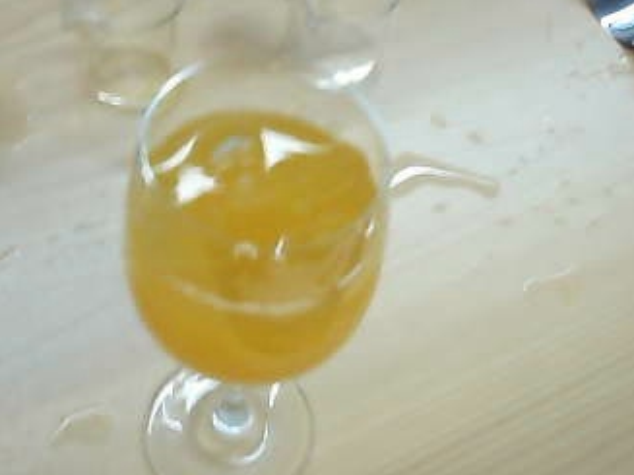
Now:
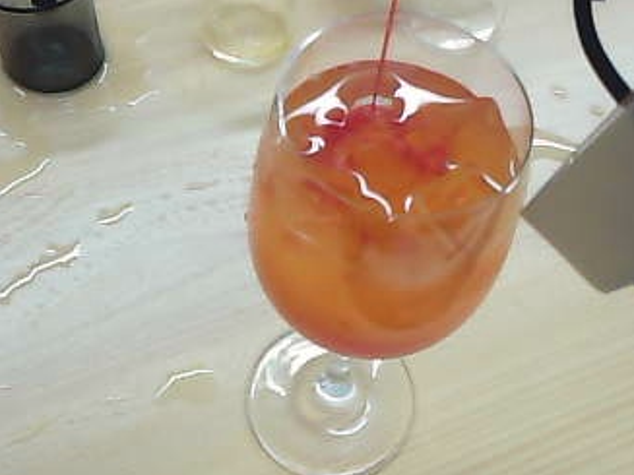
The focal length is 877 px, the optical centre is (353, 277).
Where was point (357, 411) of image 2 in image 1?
[256, 440]
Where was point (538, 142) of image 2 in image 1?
[417, 171]
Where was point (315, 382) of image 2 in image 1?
[211, 414]
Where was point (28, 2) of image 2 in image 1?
out of view
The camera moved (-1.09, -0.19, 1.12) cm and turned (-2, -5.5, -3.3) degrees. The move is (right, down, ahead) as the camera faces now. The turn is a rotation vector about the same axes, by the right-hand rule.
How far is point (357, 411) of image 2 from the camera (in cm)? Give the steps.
Same point in image 1: (256, 440)
Lens distortion: small
Corrected for the turn = (256, 440) rotated by (2, 5.5, 3.3) degrees = (333, 404)
Shift in x = 333 - 357 = -24 px
Pixels from centre = 333 - 353 = -20 px
Depth = (focal length × move right - pixels from centre × move ahead) / shift = (877 × (-1.09) - (-20) × 1.12) / (-24) = (-955.93 - (-22.4)) / (-24) = -933.53 / (-24) = 38.9 cm
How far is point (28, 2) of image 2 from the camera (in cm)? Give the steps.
Same point in image 1: out of view, so can't triangulate
Estimated depth ≈ 42.1 cm
